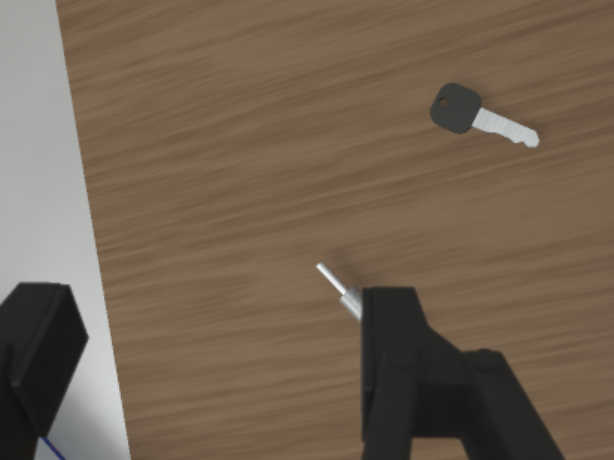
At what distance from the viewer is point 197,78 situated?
0.303 meters

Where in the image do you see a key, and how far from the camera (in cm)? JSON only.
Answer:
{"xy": [476, 116], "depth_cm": 26.1}

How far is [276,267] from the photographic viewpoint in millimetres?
286

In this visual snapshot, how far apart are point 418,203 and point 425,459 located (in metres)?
0.106

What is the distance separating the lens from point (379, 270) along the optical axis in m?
0.272

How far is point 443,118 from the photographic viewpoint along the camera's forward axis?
26.4 cm

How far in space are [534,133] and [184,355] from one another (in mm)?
183

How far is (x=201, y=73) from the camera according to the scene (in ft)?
0.992

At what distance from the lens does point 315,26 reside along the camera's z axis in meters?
0.287

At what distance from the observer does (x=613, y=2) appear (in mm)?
249

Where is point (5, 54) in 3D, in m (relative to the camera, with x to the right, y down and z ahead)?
(-0.157, -0.092, 0.338)

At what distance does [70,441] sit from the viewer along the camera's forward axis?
313 millimetres

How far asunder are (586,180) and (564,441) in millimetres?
103

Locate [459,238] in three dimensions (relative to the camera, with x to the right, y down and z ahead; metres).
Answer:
(0.064, 0.004, 0.262)
